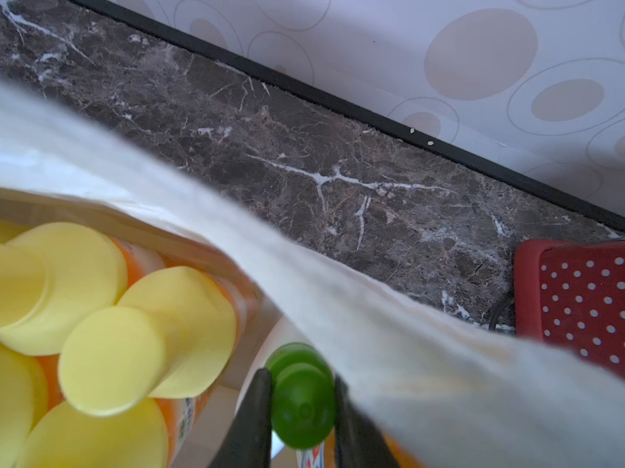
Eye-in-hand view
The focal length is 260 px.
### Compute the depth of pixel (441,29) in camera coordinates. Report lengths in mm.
276mm

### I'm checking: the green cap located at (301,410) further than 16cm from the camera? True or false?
false

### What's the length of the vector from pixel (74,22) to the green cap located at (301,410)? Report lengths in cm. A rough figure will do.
51cm

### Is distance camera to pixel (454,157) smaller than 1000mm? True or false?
true

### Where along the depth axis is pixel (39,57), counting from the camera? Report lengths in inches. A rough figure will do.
13in

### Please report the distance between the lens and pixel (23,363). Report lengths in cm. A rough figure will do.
11cm

